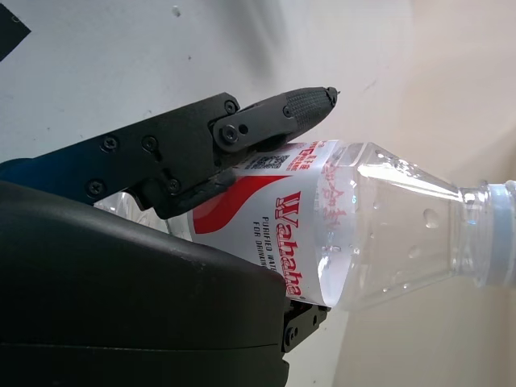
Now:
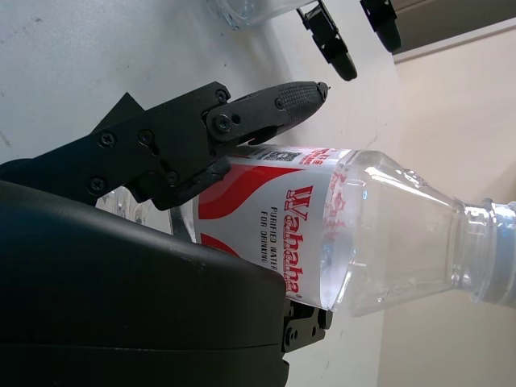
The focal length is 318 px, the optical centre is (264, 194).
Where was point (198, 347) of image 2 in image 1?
on the gripper
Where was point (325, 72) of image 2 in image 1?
out of view
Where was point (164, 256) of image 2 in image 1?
on the gripper
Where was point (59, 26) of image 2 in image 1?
out of view
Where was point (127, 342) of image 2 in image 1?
on the gripper
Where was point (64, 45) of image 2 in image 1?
out of view
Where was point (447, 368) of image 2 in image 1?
[418, 320]
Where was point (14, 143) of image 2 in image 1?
out of view
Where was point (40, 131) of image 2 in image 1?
out of view
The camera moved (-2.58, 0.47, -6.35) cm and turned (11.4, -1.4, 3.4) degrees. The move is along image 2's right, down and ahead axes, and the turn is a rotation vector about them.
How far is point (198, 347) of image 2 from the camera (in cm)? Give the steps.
In image 1: it moves with the camera, so can't triangulate
Depth ≈ 6.5 cm
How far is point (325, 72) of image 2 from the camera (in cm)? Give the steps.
In image 1: out of view, so can't triangulate
Depth ≈ 46.0 cm
